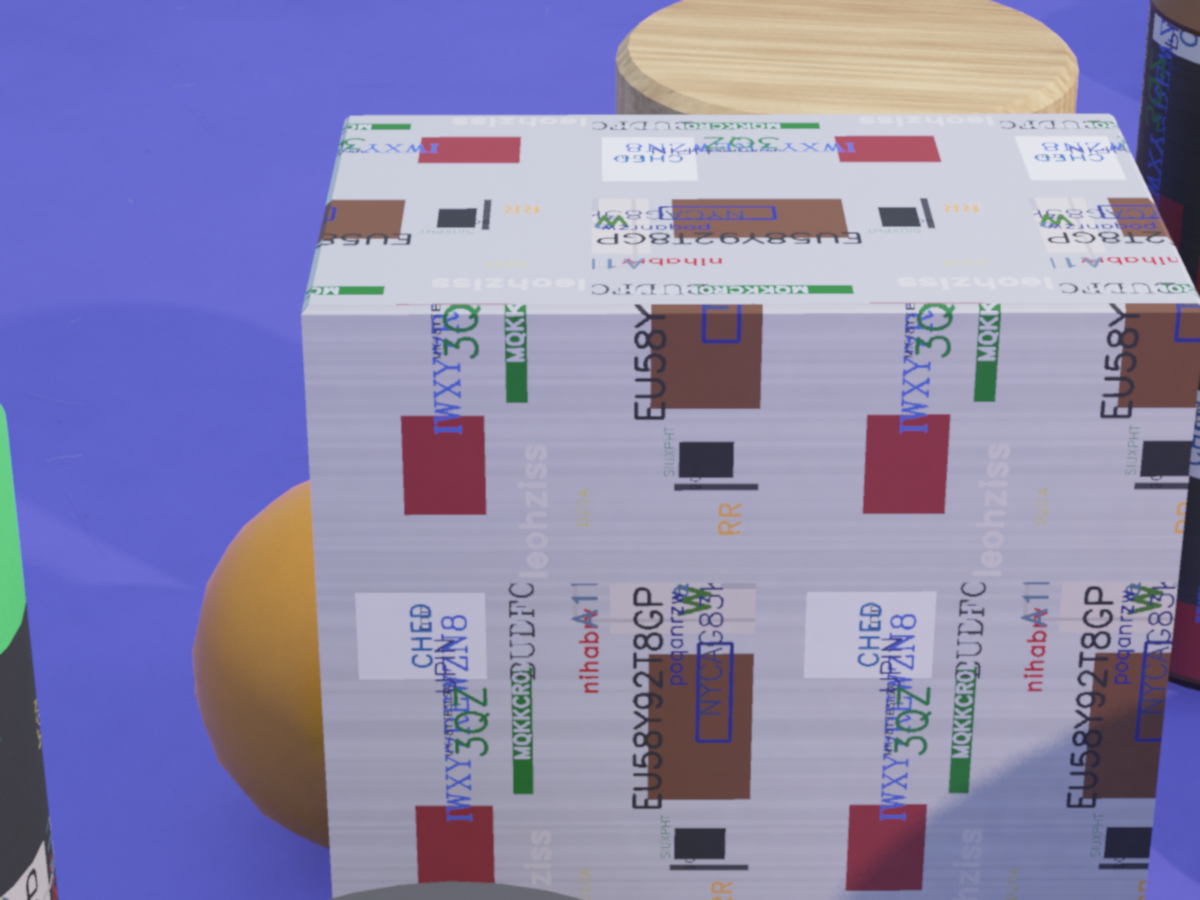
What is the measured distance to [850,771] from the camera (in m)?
0.342

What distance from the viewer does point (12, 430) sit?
644 mm

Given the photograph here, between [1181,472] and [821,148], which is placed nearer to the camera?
[1181,472]

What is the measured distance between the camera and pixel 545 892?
1.038 ft

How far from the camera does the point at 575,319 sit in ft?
1.034

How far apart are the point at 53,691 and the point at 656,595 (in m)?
0.241

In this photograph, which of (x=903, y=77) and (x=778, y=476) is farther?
(x=903, y=77)

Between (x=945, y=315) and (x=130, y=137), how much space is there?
0.531m

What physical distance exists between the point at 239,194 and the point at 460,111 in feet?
0.285

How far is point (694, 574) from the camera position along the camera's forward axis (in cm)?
33.0

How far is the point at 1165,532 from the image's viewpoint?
1.074 feet

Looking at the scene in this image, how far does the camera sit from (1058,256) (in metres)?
0.327

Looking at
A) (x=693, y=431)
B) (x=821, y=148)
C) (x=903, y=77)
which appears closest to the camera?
(x=693, y=431)

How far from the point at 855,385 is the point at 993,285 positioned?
0.019 meters

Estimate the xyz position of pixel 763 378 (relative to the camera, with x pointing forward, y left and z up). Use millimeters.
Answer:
(318, -18, 8)

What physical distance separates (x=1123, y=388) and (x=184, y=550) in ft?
1.022

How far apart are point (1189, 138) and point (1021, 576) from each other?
0.188 meters

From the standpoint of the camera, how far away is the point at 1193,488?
521 millimetres

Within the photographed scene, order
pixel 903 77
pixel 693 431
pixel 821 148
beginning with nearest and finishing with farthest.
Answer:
pixel 693 431
pixel 821 148
pixel 903 77

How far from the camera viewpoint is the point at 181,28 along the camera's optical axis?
2.949 feet

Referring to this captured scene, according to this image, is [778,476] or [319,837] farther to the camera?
[319,837]

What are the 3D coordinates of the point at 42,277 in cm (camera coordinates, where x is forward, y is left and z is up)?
(72.2, 14.2, 4.4)

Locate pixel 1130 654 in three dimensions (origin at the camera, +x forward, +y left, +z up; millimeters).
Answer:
(335, -63, -24)
